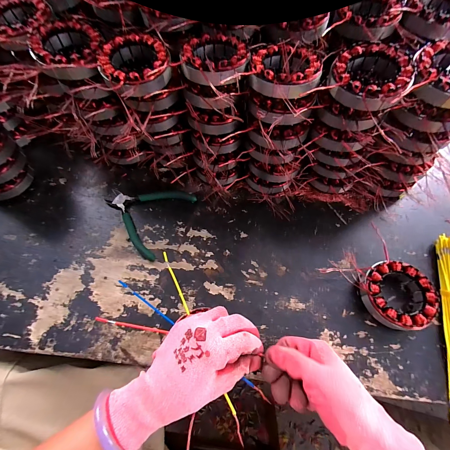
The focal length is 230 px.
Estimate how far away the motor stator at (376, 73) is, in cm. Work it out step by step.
Edges: (328, 77), (414, 77)
Real size across the line of sight ≈ 10.1 cm
Size in the image = 414 − 328 = 86 px
Depth = focal length × real size / size in the image = 230 × 10.1 / 86 = 27.0 cm
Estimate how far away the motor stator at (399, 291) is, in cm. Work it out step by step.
Edges: (359, 295), (438, 295)
Real size across the line of sight ≈ 10.8 cm
Size in the image = 438 − 359 = 79 px
Depth = focal length × real size / size in the image = 230 × 10.8 / 79 = 31.4 cm
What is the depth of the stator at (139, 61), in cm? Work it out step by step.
Edges: (97, 66), (170, 66)
Real size across the line of sight ≈ 9.3 cm
Size in the image = 170 − 97 = 73 px
Depth = focal length × real size / size in the image = 230 × 9.3 / 73 = 29.3 cm
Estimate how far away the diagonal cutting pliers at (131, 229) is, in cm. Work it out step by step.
Edges: (105, 201), (196, 201)
Real size across the line of sight ≈ 15.6 cm
Size in the image = 196 − 105 = 91 px
Depth = focal length × real size / size in the image = 230 × 15.6 / 91 = 39.4 cm
